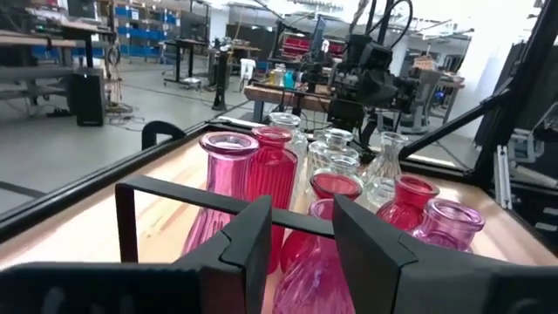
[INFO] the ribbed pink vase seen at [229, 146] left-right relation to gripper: Left.
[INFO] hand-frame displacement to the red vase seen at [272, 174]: Left by 0.018 metres, down by 0.036 metres, forward by 0.119 metres.
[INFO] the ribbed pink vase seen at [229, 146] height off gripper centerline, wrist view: Up by 0.007 metres.
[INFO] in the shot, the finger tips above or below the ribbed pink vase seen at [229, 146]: Below.
